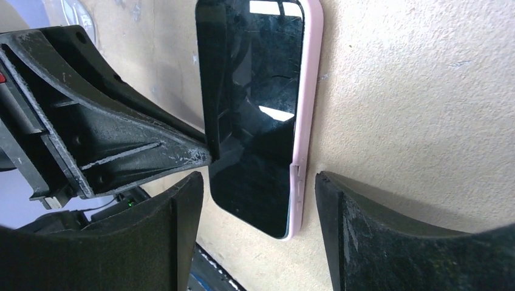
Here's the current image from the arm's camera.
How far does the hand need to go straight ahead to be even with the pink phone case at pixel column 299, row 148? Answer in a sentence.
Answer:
The gripper's remaining advance to be level with the pink phone case at pixel column 299, row 148 is 8 millimeters.
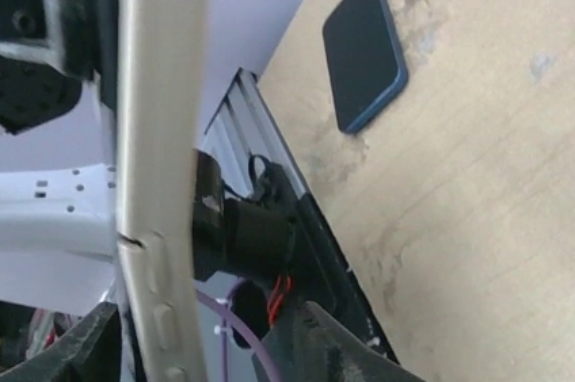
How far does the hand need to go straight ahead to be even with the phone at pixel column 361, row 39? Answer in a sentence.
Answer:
The gripper's remaining advance to be level with the phone at pixel column 361, row 39 is 358 millimeters.
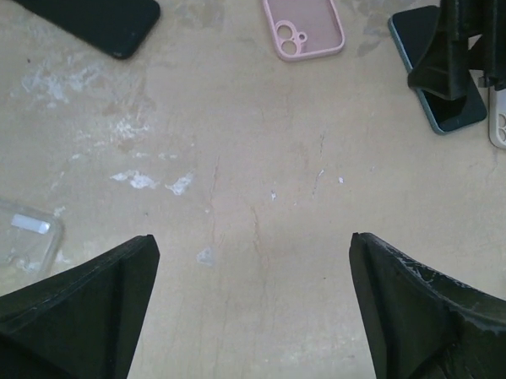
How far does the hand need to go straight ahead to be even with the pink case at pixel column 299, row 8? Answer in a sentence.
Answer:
The gripper's remaining advance to be level with the pink case at pixel column 299, row 8 is 315 millimeters.
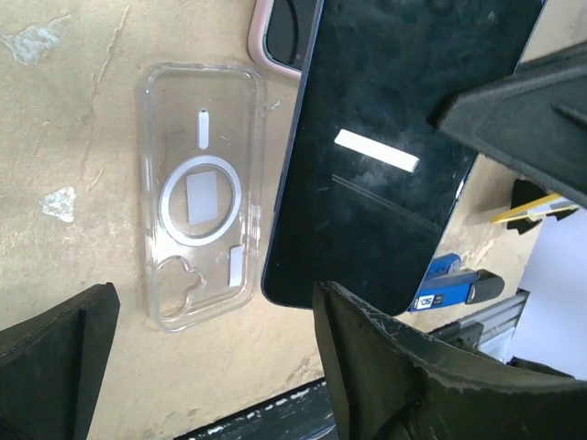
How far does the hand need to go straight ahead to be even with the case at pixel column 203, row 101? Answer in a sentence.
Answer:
The gripper's remaining advance to be level with the case at pixel column 203, row 101 is 111 millimeters.
